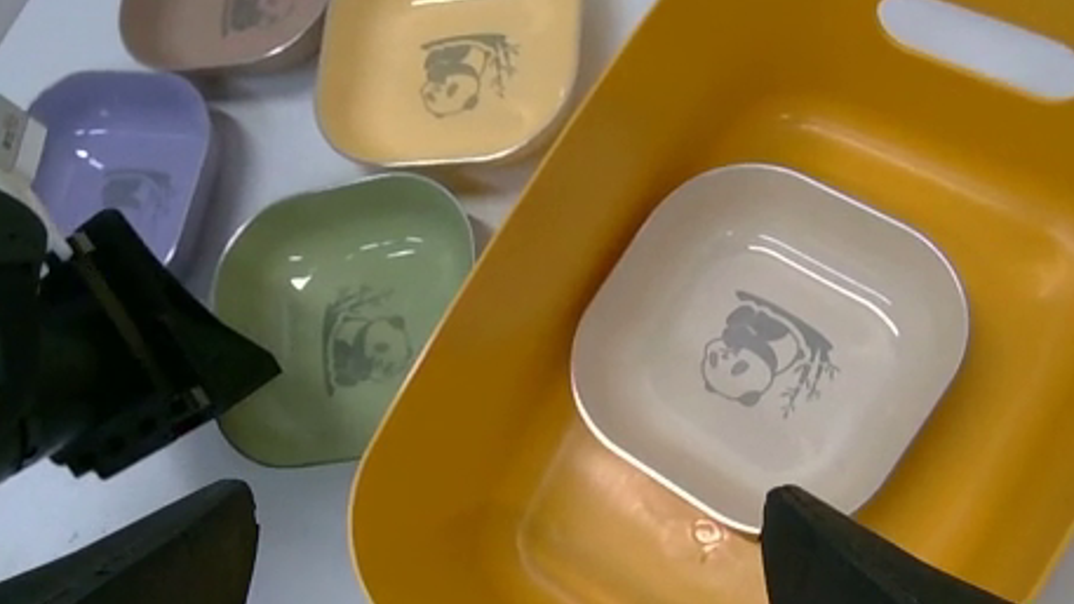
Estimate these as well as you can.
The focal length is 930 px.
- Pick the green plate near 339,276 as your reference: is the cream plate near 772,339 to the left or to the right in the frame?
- right
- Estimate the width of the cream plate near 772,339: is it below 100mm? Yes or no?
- no
